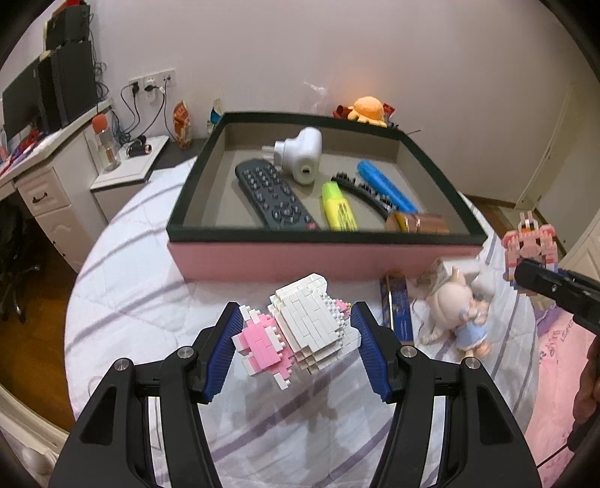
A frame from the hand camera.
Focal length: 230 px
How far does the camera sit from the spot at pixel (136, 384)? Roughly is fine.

0.06 m

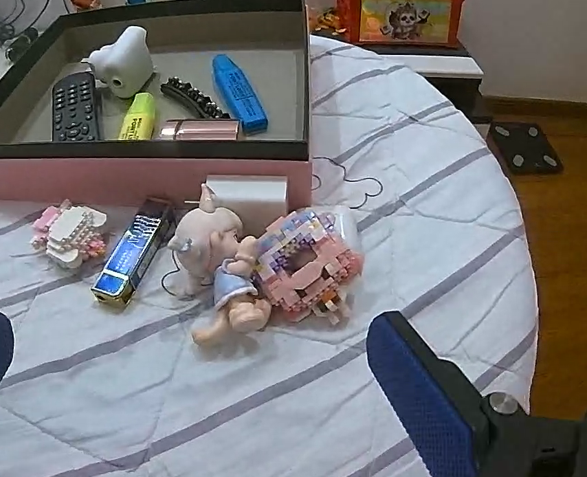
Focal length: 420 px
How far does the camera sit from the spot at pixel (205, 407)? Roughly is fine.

0.20 m

